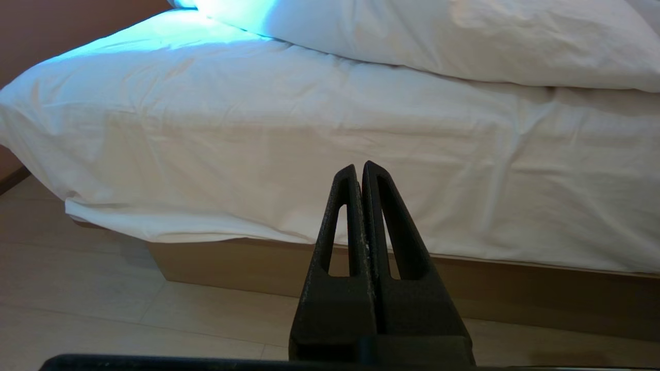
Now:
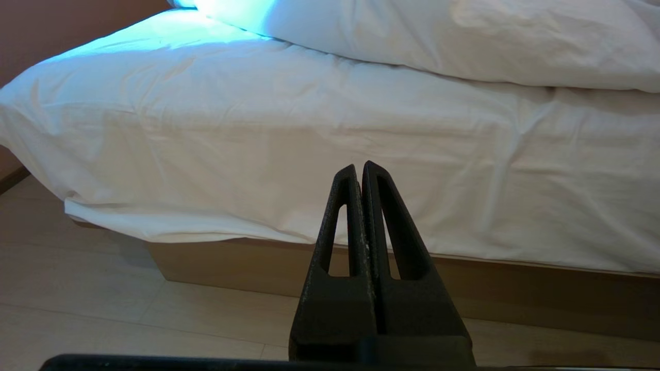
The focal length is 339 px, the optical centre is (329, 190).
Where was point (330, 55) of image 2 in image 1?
[330, 56]
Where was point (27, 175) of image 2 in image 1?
[27, 175]
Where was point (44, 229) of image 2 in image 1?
[44, 229]
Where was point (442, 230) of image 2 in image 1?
[442, 230]
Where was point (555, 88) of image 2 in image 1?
[554, 88]
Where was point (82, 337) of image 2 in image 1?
[83, 337]
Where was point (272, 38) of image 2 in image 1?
[272, 38]
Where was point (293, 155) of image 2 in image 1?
[293, 155]
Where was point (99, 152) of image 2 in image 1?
[100, 152]
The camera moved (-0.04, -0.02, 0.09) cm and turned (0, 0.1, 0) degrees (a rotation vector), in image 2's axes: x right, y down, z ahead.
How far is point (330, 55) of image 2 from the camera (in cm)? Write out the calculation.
Match in image 1: (330, 56)
Lens distortion: small
With the camera's turn undone = (330, 56) rotated by (0, -0.1, 0) degrees = (329, 56)
Shift in x = 329 - 330 = -1 px, too small to triangulate
Depth ≈ 60.6 cm
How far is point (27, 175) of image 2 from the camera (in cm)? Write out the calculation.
Match in image 1: (27, 175)
Lens distortion: small
With the camera's turn undone = (27, 175) rotated by (0, -0.1, 0) degrees = (26, 175)
Shift in x = 26 - 27 = -1 px, too small to triangulate
Depth ≈ 137.0 cm
